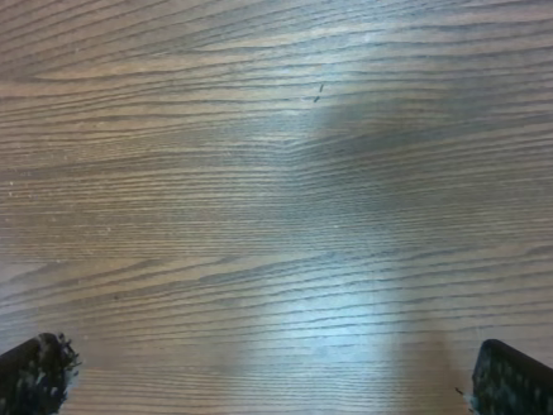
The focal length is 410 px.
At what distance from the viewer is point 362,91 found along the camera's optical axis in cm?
27.9

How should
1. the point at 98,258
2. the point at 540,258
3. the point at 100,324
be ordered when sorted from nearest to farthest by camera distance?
the point at 540,258
the point at 98,258
the point at 100,324

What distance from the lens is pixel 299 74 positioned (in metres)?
0.28

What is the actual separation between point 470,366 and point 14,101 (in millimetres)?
429

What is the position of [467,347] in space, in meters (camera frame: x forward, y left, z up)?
(0.324, -0.152, -0.111)

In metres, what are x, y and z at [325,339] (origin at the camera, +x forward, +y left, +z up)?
(0.349, -0.042, -0.112)

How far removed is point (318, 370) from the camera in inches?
14.19

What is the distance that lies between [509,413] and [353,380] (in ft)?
0.97

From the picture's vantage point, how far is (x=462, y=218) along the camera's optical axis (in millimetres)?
293

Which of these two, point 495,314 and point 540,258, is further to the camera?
point 495,314

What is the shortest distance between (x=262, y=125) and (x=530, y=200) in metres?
0.19

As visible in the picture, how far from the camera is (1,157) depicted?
355mm

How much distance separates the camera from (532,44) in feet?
0.82

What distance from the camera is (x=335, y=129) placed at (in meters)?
0.29

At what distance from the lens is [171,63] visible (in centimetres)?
29.9

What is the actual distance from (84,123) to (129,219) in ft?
0.28

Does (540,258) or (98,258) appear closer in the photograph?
(540,258)

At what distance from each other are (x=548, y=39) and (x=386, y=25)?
0.10m

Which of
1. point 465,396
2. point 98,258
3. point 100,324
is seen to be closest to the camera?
point 465,396

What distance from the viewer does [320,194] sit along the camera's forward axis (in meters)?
0.31

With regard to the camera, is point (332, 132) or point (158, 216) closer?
point (332, 132)

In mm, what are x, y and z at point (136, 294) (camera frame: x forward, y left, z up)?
(373, 128, -79)

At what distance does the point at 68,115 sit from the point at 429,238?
11.71 inches
